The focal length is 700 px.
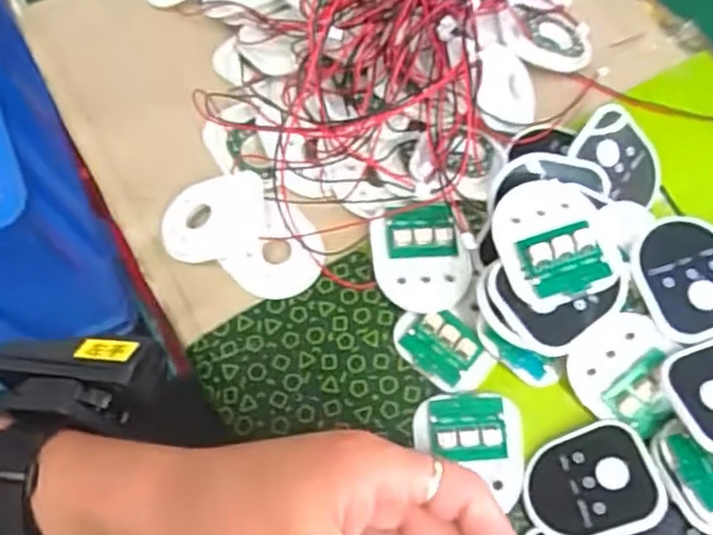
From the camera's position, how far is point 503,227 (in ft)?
1.00

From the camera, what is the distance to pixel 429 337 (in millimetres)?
338

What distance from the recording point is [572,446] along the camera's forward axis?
309 millimetres

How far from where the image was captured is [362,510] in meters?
0.26

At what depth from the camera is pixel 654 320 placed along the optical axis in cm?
30.1

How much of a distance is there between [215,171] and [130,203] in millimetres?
50

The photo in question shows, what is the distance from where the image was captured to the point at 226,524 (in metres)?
0.25

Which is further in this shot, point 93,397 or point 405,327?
point 405,327

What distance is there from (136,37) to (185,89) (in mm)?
58

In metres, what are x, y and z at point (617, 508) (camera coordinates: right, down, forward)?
(0.110, 0.102, 0.287)

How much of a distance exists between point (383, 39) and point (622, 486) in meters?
0.23

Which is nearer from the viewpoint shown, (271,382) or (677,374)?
(677,374)

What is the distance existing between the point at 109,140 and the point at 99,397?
0.17 m

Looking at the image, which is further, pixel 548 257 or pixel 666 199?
pixel 666 199

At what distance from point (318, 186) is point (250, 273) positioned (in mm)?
59

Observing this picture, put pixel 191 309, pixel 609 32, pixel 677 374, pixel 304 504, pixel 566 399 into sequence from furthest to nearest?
pixel 609 32, pixel 191 309, pixel 566 399, pixel 677 374, pixel 304 504

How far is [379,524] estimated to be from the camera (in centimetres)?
26.6

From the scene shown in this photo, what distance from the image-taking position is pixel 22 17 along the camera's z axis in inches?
18.30

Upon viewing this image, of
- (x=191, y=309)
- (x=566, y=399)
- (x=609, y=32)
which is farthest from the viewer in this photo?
(x=609, y=32)

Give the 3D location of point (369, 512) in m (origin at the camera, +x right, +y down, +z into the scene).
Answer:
(0.005, 0.091, 0.259)

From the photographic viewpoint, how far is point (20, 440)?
28.9cm

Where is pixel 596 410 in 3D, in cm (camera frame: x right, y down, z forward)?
(11.1, 6.6, 31.5)

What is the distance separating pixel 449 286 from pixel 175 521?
16.0 cm
